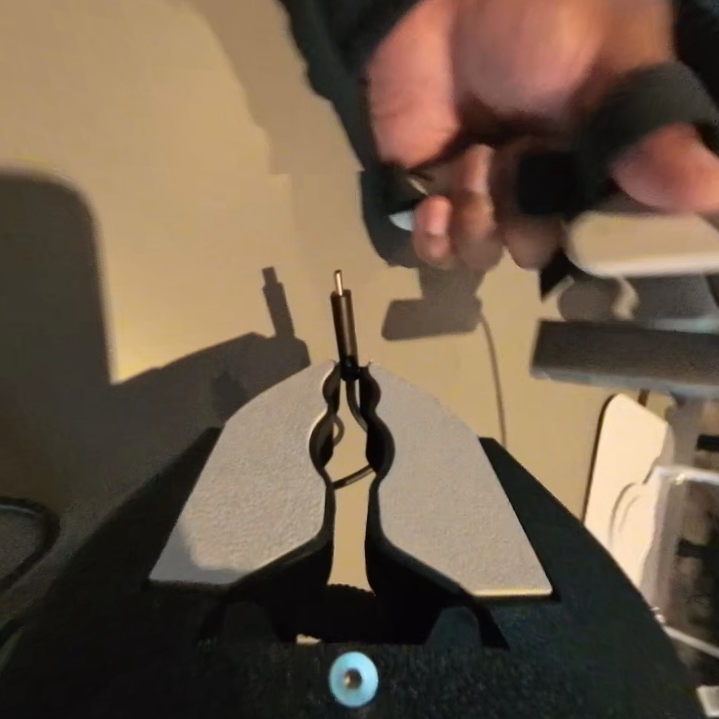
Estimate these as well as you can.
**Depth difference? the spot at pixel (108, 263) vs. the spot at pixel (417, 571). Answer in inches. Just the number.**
3.1

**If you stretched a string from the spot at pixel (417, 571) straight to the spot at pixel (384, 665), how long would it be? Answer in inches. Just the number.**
0.7

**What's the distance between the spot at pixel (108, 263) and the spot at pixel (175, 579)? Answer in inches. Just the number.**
4.8

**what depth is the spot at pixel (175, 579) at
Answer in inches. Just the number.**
2.4

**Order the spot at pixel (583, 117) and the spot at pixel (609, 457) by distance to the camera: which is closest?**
spot at pixel (583, 117)

